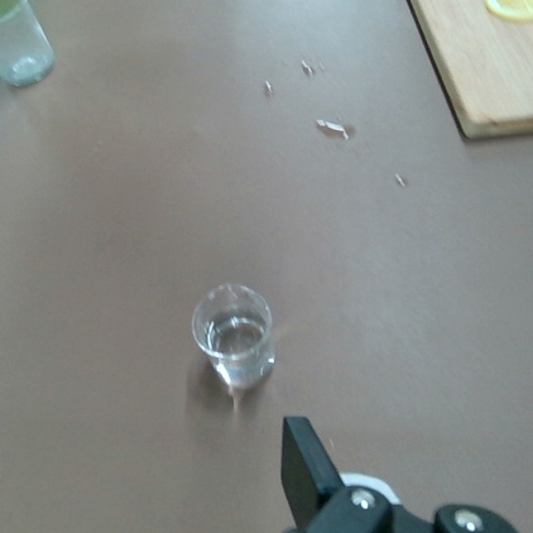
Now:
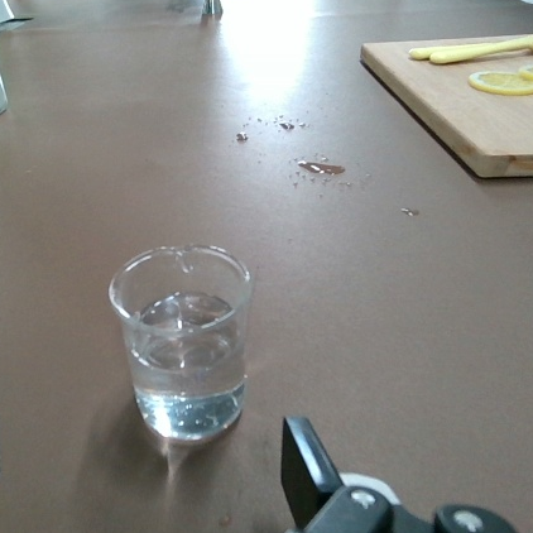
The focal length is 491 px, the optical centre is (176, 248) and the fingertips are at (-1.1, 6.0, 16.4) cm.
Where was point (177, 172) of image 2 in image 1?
[215, 142]
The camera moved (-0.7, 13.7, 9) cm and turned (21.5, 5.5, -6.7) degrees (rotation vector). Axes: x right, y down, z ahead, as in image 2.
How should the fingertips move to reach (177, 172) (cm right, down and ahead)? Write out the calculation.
In image 1: (215, 142)
Lens distortion: small
Corrected for the turn = (215, 142) rotated by (-21.5, -5.5, 6.7) degrees = (168, 331)
Parallax in y = 331 − 172 = 159 px
Pixels from centre = 331 − 248 = 83 px
Depth = (focal length × move down − pixels from centre × move ahead) ÷ parallax = (491 × 13.7 − 83 × 9) ÷ 159 = (6726.7 − 747) ÷ 159 = 5979.7 ÷ 159 = 37.6 cm
Right of the camera = (x − centre x) × depth ÷ focal length = (177 − 176) × 37.6 ÷ 491 = 0.1 cm
Down from the camera = (y − centre y) × depth ÷ focal length = (172 − 248) × 37.6 ÷ 491 = -5.8 cm
From the fingertips = (right, down, depth) − fingertips = (0.1, -5.8, 37.6) − (-1.1, 6.0, 16.4) = (1.2, -11.8, 21.2) cm
Is that point where the fingertips would close? no
